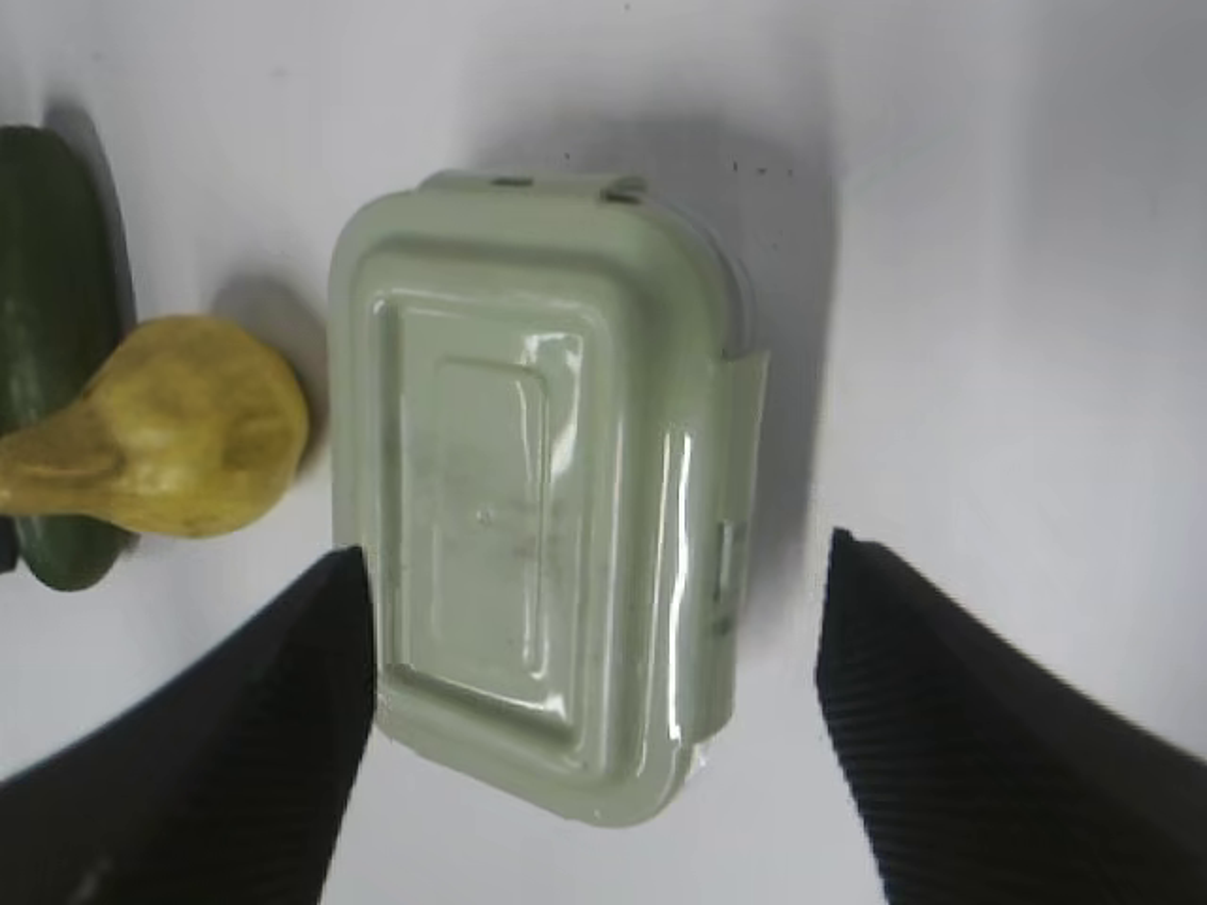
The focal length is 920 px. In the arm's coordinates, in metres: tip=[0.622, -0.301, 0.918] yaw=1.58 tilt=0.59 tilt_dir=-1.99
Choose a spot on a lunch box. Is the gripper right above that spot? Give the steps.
Lunch box: pixel (538, 481)
Where the gripper would land: (848, 440)
Error right in the picture ≈ -0.049 m
Error up in the picture ≈ -0.003 m
Picture right, in the arm's axes = (cos(yaw), sin(yaw)) = (cos(1.58), sin(1.58)) = (-0.009, 1.000)
Picture up, in the arm's axes = (-sin(yaw), cos(yaw)) = (-1.000, -0.009)
Move = error right × picture right + error up × picture up = -0.049 × (-0.009, 1.000) + (-0.003) × (-1.000, -0.009) = (0.003, -0.049) m
Target = tip + move = (0.622, -0.301) + (0.003, -0.049) = (0.625, -0.350) m
Distance to move = √(0.003² + (-0.049)²) = 0.049 m
Lined up (within 0.02 m)? 0.049 ≥ 0.02, so no
